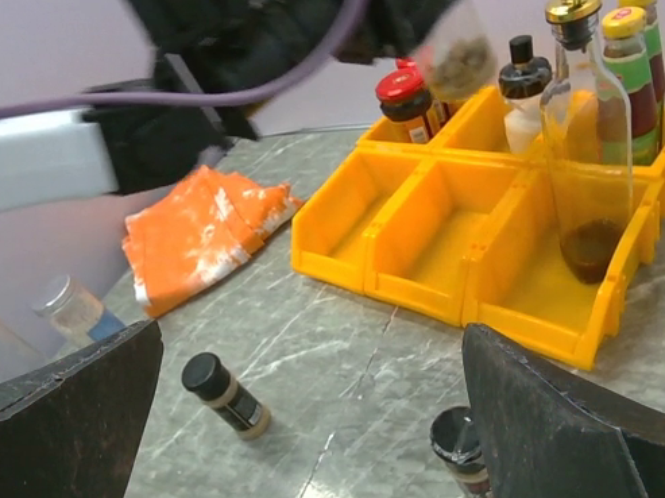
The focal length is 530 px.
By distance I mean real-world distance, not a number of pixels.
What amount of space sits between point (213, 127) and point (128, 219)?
25.04 inches

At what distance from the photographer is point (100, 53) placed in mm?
874

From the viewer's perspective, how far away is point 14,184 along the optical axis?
1.051 ft

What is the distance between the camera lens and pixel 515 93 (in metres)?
0.61

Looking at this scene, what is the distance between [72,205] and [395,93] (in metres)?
0.55

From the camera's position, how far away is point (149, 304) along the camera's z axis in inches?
28.60

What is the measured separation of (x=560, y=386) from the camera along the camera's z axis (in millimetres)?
95

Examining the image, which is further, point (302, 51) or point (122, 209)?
point (122, 209)

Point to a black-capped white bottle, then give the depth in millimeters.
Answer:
[525, 84], 601 millimeters

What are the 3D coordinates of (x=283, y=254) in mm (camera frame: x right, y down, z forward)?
(-68, 8, 737)

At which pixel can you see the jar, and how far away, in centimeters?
(459,58), 45.7 centimeters

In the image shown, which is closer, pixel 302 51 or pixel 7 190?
pixel 7 190

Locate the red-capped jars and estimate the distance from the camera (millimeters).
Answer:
[405, 89], 634 millimeters

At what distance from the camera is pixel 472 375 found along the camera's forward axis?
5.48 inches

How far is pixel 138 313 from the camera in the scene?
2.557ft

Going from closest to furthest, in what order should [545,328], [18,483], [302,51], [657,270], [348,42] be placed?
[18,483], [302,51], [348,42], [545,328], [657,270]

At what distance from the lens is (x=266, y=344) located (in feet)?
2.06

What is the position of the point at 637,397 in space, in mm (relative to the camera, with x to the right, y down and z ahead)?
(245, 119, 421)

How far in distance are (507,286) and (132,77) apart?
733 mm

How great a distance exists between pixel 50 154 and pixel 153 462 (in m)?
0.39
